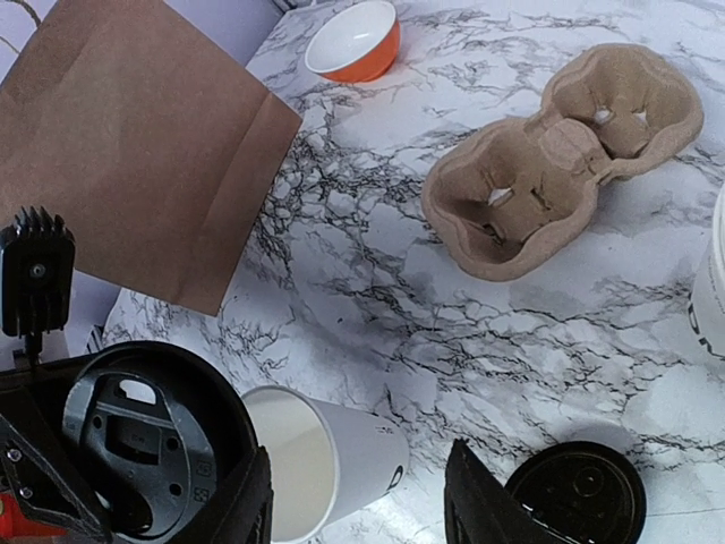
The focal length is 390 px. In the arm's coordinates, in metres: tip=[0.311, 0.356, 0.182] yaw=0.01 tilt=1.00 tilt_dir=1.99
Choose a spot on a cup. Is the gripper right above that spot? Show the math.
Cup: pixel (338, 458)
Spot straight below the gripper: (495, 440)
Gap right in the image ≈ -0.049 m
Gap up in the image ≈ -0.003 m
Image right, in the arm's axes = (cos(yaw), sin(yaw)) = (cos(0.01), sin(0.01)) = (1.000, 0.010)
Image up, in the arm's axes = (-sin(yaw), cos(yaw)) = (-0.010, 1.000)
Move = gap right × image right + gap up × image up = -0.049 × (1.000, 0.010) + (-0.003) × (-0.010, 1.000) = (-0.049, -0.003) m
New position = tip + move = (0.311, 0.356) + (-0.049, -0.003) = (0.262, 0.353) m
Length of the move = √((-0.049)² + (-0.003)²) = 0.049 m
Lined up (within 0.02 m)? 0.049 ≥ 0.02, so no
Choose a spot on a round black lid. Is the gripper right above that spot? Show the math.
Round black lid: pixel (580, 487)
Spot straight below the gripper: (495, 440)
Gap right in the image ≈ 0.054 m
Gap up in the image ≈ -0.038 m
Image right, in the arm's axes = (cos(yaw), sin(yaw)) = (cos(0.01), sin(0.01)) = (1.000, 0.010)
Image up, in the arm's axes = (-sin(yaw), cos(yaw)) = (-0.010, 1.000)
Move = gap right × image right + gap up × image up = 0.054 × (1.000, 0.010) + (-0.038) × (-0.010, 1.000) = (0.054, -0.037) m
New position = tip + move = (0.311, 0.356) + (0.054, -0.037) = (0.365, 0.319) m
Length of the move = √(0.054² + (-0.037)²) = 0.065 m
Lined up (within 0.02 m)? 0.065 ≥ 0.02, so no
